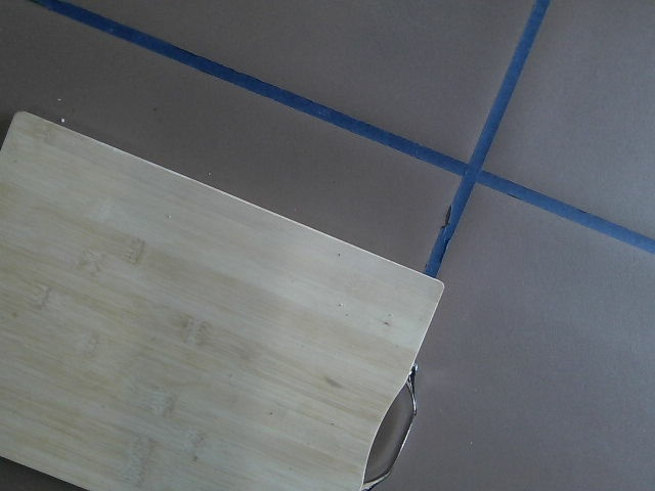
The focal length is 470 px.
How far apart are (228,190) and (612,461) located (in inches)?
14.59

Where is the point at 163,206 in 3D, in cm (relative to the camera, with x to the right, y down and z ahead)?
(-12.2, -2.8, 34.8)

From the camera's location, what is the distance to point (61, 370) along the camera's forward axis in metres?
0.348

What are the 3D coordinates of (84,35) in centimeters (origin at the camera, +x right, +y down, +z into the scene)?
(-18.3, -15.7, 35.4)

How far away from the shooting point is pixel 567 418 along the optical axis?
373 mm

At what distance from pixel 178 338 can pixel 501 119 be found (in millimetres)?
296

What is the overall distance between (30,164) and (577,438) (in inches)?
18.32

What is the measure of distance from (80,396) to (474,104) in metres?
0.369

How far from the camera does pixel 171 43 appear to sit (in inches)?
14.02

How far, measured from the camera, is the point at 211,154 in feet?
1.177

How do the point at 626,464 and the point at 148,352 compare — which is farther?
the point at 626,464

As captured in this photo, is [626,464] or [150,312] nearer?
[150,312]

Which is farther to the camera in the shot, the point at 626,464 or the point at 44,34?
the point at 626,464

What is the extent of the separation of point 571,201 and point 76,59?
1.288ft

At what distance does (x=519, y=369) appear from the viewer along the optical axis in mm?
371

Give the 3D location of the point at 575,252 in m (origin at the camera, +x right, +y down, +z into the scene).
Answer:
(0.193, 0.006, 0.369)

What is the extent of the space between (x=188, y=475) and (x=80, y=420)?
90mm

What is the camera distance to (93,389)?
0.349m

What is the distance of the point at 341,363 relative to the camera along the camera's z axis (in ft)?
1.160

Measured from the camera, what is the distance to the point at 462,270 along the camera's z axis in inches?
14.44

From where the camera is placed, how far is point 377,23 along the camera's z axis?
361mm
